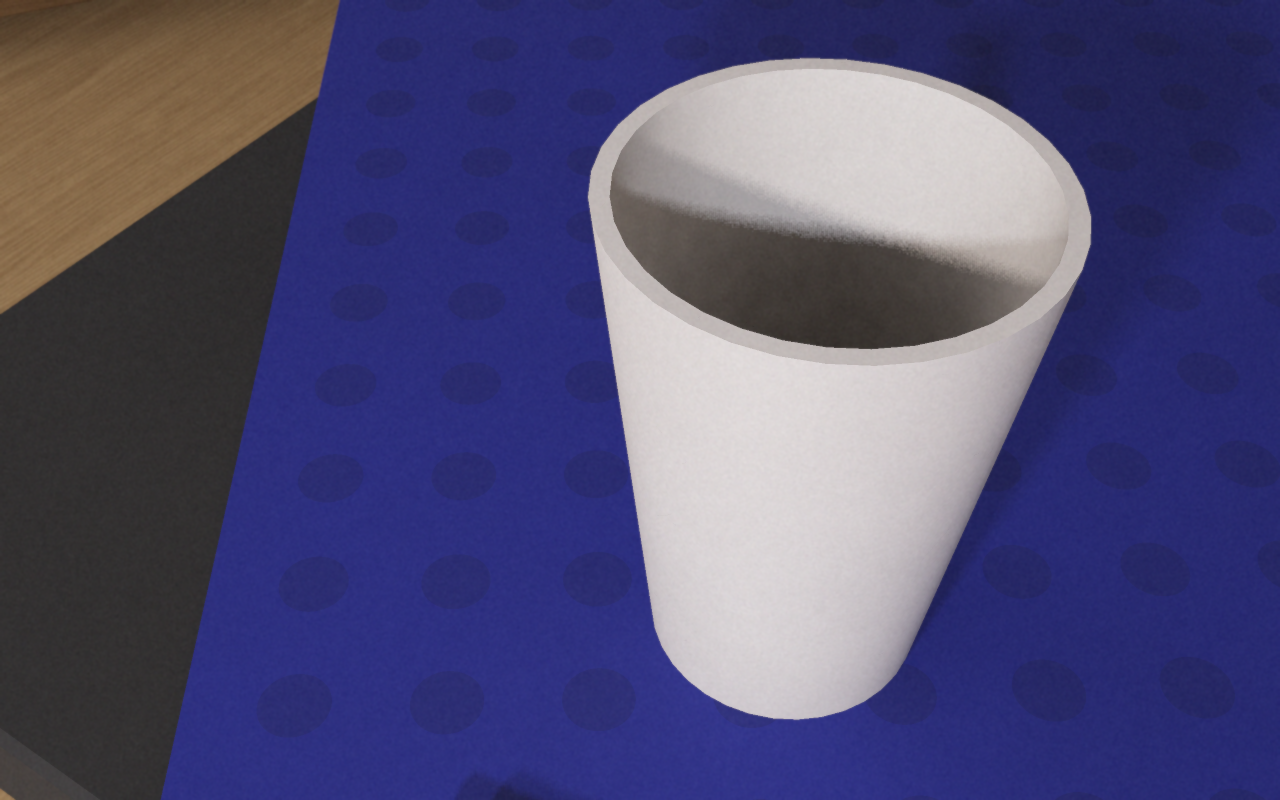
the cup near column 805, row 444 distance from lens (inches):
7.6
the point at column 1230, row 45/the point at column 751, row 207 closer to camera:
point at column 751, row 207
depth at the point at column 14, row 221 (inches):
57.7
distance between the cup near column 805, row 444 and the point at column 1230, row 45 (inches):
11.2
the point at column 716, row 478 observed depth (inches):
8.1
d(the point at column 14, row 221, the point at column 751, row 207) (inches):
54.9
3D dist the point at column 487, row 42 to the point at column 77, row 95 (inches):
54.0
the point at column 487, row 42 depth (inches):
16.1
